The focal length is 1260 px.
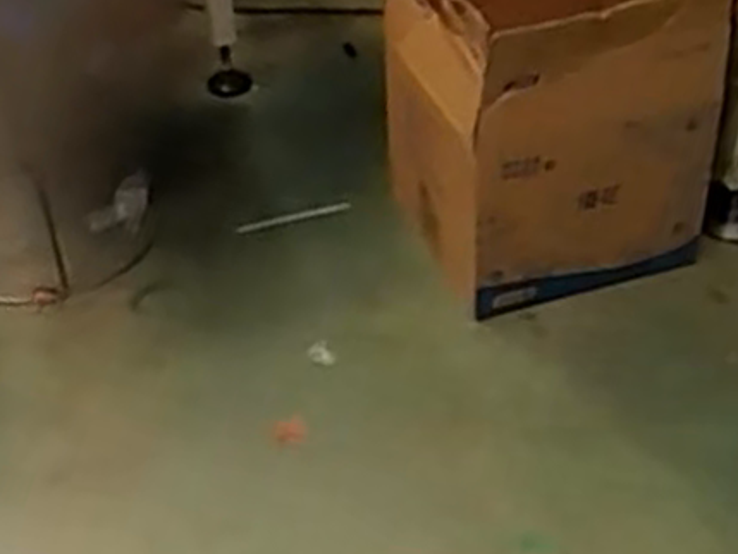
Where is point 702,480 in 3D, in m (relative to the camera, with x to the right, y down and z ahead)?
(0.427, 0.261, 1.596)

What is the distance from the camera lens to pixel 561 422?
1.648 metres

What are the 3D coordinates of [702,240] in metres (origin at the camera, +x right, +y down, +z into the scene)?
(0.528, -0.058, 1.963)

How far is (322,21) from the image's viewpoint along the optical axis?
247.6 cm

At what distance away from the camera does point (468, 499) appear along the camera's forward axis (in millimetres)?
1568

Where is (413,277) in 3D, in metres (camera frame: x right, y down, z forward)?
(0.067, 0.001, 1.875)

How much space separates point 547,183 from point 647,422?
13.73 inches

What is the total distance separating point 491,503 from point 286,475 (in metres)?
0.259

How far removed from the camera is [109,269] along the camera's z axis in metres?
1.887

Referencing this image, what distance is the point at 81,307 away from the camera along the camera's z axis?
184.6cm

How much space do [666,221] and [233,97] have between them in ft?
2.782

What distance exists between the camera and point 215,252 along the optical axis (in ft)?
6.383

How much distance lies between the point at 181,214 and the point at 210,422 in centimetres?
44.5

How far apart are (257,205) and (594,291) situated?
56.1 centimetres

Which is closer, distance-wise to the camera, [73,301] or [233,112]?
[73,301]

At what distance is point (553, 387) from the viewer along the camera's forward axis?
1.692 metres

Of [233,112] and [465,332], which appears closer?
[465,332]

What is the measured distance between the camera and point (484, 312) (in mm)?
1818

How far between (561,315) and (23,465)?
76.7 centimetres

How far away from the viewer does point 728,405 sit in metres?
1.681

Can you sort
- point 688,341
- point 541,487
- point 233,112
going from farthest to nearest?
1. point 233,112
2. point 688,341
3. point 541,487

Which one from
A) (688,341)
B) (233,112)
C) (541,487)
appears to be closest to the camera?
(541,487)

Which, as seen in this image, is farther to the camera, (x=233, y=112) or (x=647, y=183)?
(x=233, y=112)
